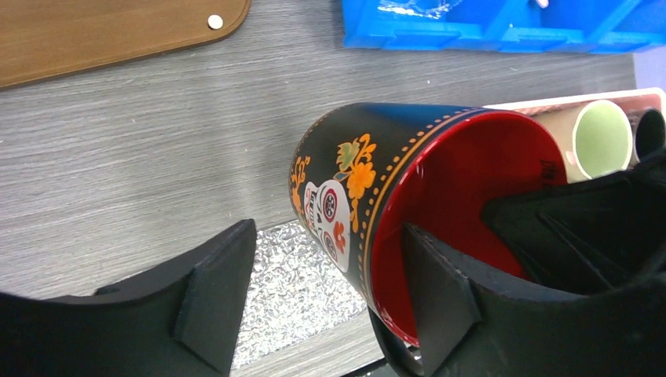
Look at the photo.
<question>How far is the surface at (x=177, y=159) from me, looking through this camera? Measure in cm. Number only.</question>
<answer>30.1</answer>
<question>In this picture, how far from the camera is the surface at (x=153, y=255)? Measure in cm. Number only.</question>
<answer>29.5</answer>
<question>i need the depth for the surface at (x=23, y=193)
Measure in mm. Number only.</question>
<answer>264</answer>
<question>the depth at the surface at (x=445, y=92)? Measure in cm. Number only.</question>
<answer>39.6</answer>
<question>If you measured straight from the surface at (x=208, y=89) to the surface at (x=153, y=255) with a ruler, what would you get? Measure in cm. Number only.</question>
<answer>15.6</answer>
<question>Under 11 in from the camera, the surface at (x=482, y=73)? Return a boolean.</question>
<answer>false</answer>
